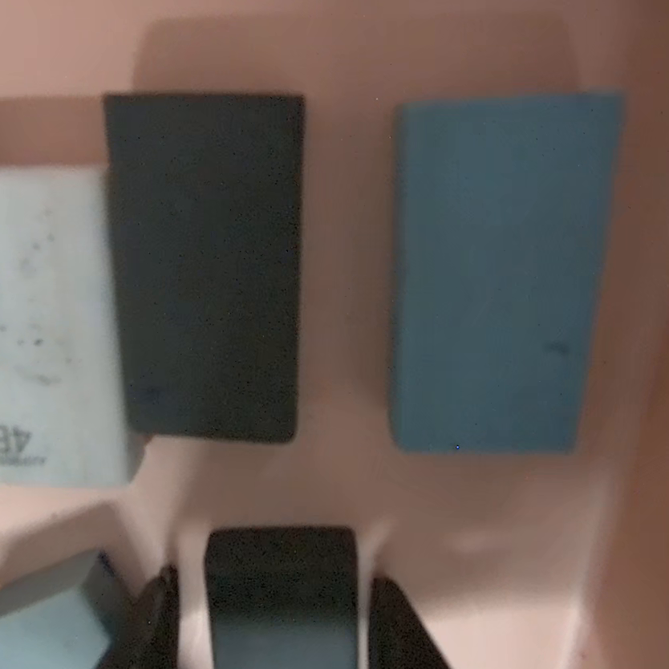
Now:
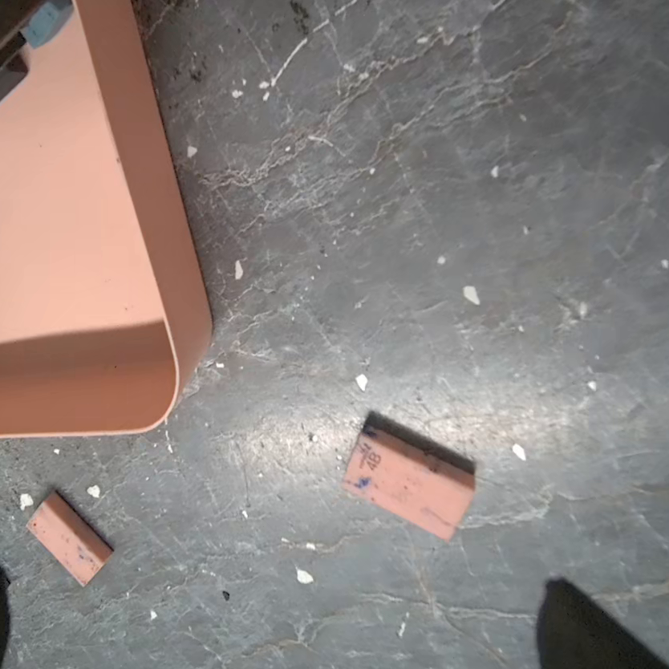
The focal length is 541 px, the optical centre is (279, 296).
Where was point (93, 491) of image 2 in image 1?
out of view
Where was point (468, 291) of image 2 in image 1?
out of view
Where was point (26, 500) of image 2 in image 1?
out of view
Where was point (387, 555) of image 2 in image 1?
out of view
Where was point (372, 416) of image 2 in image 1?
out of view
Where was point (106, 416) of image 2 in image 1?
out of view
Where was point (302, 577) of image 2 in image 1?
out of view
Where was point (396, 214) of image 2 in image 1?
out of view
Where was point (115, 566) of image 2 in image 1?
out of view
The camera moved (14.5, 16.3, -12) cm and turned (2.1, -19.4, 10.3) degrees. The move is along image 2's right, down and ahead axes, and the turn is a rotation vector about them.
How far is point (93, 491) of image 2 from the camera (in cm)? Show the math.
Same point in image 1: out of view, so can't triangulate
Estimated depth: about 28.0 cm
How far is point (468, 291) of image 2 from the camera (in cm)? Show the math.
Same point in image 1: out of view, so can't triangulate
Estimated depth: about 18.4 cm
